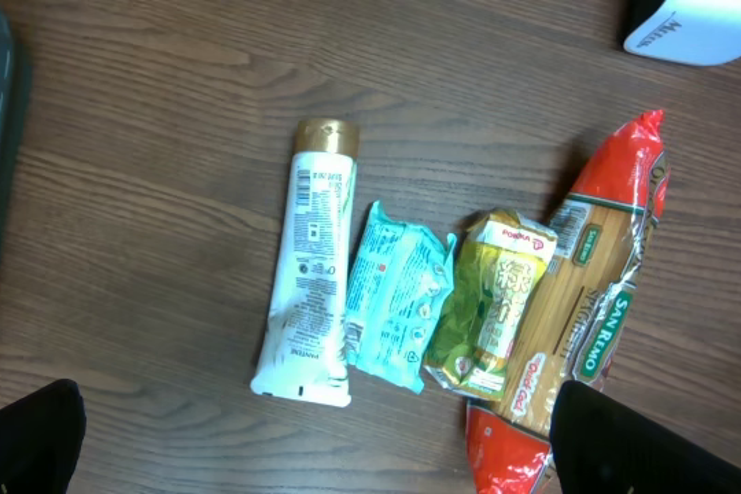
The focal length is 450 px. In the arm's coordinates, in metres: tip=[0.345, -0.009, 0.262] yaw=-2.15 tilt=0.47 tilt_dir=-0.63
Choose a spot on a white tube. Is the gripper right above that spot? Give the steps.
White tube: at (301, 368)
Where the gripper would land: (299, 297)
Error right in the picture ≈ 0.002 m
Error up in the picture ≈ -0.052 m
Picture right, in the arm's axes = (cos(yaw), sin(yaw)) = (cos(-2.15), sin(-2.15)) = (-0.547, -0.837)
Picture up, in the arm's axes = (-sin(yaw), cos(yaw)) = (0.837, -0.547)
Move = error right × picture right + error up × picture up = 0.002 × (-0.547, -0.837) + (-0.052) × (0.837, -0.547) = (-0.045, 0.027) m
Goal = tip + move = (0.345, -0.009) + (-0.045, 0.027) = (0.300, 0.018) m
Distance to move = √((-0.045)² + 0.027²) = 0.052 m
Lined up (within 0.02 m)? 0.052 ≥ 0.02, so no
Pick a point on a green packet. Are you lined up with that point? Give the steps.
Green packet: at (401, 283)
Where the gripper would land: (299, 297)
Error right in the picture ≈ 0.077 m
Error up in the picture ≈ 0.011 m
Picture right, in the arm's axes = (cos(yaw), sin(yaw)) = (cos(-2.15), sin(-2.15)) = (-0.547, -0.837)
Picture up, in the arm's axes = (-sin(yaw), cos(yaw)) = (0.837, -0.547)
Move = error right × picture right + error up × picture up = 0.077 × (-0.547, -0.837) + 0.011 × (0.837, -0.547) = (-0.033, -0.070) m
Goal = tip + move = (0.345, -0.009) + (-0.033, -0.070) = (0.312, -0.079) m
Distance to move = √((-0.033)² + (-0.070)²) = 0.077 m
Lined up (within 0.02 m)? 0.077 ≥ 0.02, so no
